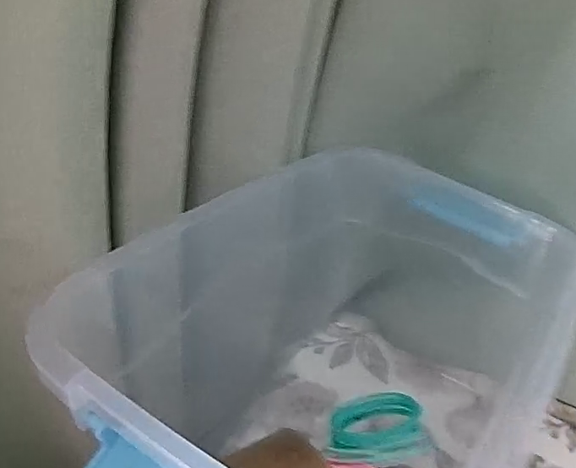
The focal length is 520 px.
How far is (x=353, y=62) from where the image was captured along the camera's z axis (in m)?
0.36

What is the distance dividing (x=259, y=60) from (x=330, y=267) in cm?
19.9

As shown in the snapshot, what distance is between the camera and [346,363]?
0.43 meters

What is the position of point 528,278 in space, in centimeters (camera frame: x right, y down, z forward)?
(17.1, 2.8, 34.1)

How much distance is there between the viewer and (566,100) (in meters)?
0.30

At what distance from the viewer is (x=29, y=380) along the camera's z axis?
26.4 centimetres

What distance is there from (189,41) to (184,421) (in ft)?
0.76

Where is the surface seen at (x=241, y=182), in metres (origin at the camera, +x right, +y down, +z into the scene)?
(-0.032, -0.036, 0.349)

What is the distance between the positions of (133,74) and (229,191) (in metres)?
0.12

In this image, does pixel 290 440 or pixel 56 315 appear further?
pixel 290 440

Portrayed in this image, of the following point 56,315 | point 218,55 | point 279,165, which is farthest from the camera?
point 279,165

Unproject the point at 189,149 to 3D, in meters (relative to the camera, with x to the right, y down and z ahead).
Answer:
(-0.065, -0.056, 0.331)

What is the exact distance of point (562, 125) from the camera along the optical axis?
12.10 inches

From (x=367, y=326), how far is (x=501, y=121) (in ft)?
0.73

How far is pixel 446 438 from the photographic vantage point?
35.8cm

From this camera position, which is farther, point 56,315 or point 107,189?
point 107,189

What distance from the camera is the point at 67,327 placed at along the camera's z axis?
213 millimetres

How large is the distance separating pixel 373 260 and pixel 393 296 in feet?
0.12

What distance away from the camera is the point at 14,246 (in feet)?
0.79

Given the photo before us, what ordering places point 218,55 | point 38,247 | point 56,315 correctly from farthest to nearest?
point 218,55
point 38,247
point 56,315

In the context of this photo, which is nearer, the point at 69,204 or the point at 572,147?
the point at 69,204

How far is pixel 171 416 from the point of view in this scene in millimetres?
308

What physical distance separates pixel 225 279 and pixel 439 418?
20.3 centimetres
